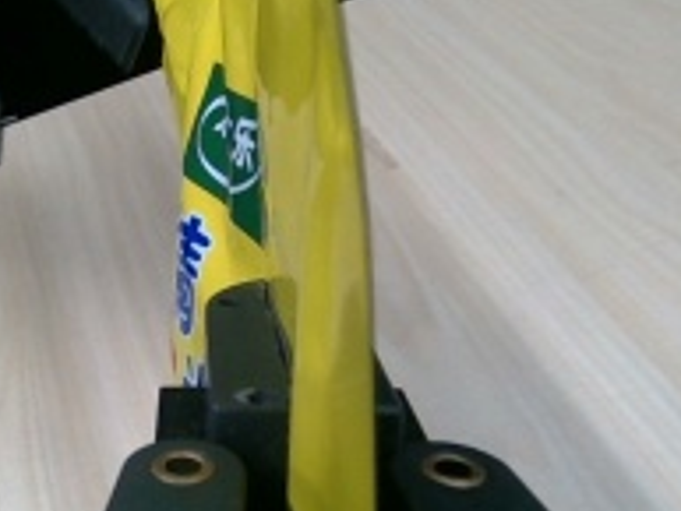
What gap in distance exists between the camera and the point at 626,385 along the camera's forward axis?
1.012 feet

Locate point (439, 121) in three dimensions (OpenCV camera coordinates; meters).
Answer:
(0.050, -0.071, 0.429)

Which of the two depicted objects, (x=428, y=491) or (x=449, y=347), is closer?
(x=428, y=491)

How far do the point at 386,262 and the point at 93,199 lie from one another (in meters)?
0.167

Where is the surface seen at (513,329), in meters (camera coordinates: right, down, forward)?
(0.068, 0.031, 0.330)

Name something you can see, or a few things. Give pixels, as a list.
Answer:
- pouch [280, 160]

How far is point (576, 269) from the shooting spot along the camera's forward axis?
1.145 ft

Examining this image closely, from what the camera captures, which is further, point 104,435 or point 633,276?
point 633,276

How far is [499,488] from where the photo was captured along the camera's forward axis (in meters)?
0.070

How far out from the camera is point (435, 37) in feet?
1.589

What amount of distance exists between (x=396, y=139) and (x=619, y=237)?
122 mm

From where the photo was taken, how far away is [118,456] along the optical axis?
298 millimetres

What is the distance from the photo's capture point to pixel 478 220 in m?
0.375

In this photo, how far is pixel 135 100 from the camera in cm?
47.1

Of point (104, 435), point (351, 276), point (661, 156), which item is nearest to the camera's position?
point (351, 276)

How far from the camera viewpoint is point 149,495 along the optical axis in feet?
0.205

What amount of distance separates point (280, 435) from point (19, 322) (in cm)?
31.2

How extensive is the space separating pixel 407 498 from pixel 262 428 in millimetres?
17
